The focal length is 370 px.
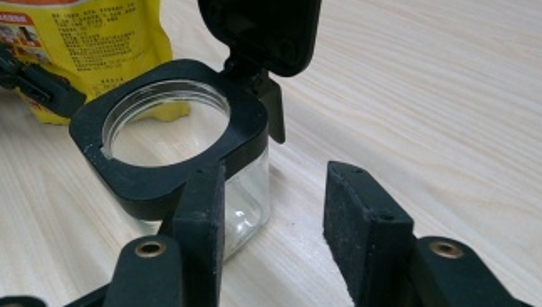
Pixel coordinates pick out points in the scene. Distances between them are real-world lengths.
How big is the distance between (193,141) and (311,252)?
4.63 inches

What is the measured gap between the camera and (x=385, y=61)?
0.324m

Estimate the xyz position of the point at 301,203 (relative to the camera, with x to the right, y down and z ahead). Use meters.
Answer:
(0.018, 0.031, 0.226)

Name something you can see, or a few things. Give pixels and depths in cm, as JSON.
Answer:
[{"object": "pouch", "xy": [57, 17], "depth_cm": 20.1}, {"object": "jar", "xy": [166, 135], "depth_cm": 26.8}]

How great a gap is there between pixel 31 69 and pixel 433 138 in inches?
10.76

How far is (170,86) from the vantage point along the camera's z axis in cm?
18.1

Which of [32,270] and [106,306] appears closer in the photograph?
[106,306]

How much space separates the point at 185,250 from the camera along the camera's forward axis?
0.073 meters

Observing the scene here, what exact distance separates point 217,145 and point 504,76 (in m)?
0.269

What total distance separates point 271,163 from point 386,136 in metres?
0.085

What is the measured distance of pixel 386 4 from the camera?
392 mm

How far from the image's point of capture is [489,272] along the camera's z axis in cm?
6.5

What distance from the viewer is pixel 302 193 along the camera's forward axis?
0.759ft

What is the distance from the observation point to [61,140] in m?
0.266

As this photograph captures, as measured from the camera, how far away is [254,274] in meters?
0.196

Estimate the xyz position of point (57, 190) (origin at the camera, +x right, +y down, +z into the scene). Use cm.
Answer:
(-14.3, 2.5, 23.4)

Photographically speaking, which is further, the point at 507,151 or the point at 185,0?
the point at 185,0

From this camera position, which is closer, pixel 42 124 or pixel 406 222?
pixel 406 222
